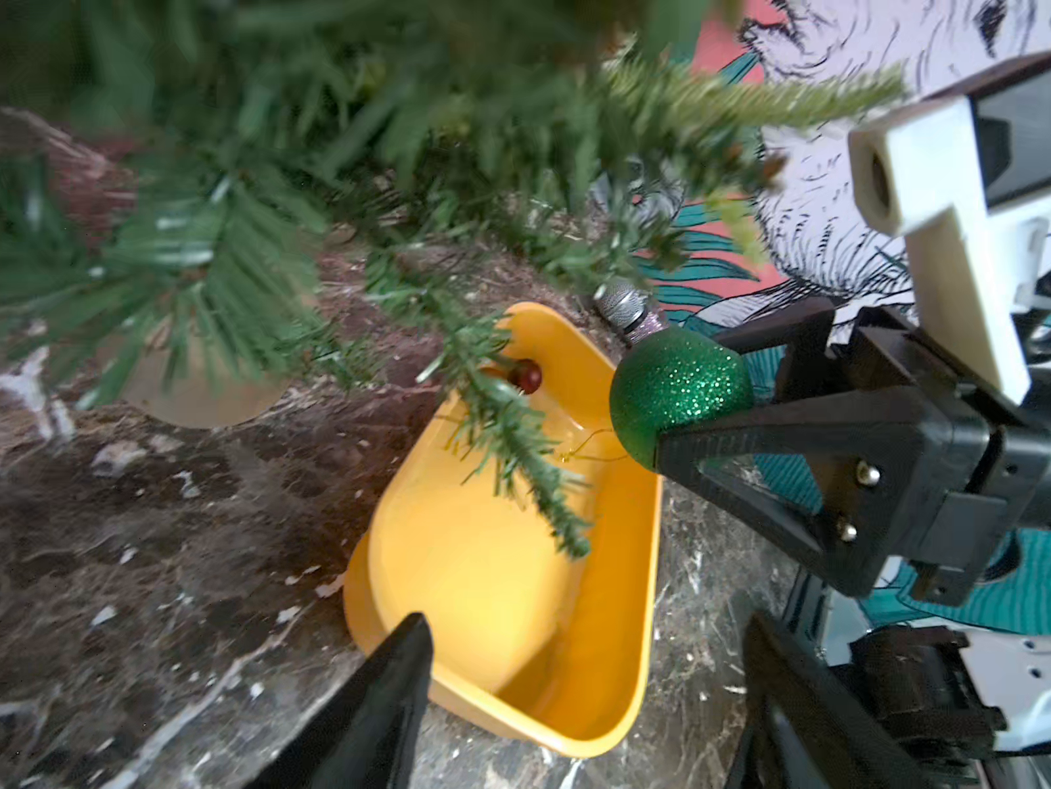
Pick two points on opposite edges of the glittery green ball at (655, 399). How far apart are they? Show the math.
Real size ≈ 4.8 cm
Opposite edges: (612, 427), (732, 351)
Apparent size = √((732 − 612)² + (427 − 351)²) = 142 px
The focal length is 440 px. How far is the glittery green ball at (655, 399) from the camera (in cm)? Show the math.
Distance = focal length × real size ÷ apparent size = 440 × 4.8 ÷ 142 = 14.9 cm
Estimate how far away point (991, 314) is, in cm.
11.6
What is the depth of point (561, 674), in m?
0.265
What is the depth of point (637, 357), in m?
0.158
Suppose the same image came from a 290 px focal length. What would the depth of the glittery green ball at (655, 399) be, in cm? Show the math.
Distance = focal length × real size ÷ apparent size = 290 × 4.8 ÷ 142 = 9.8 cm
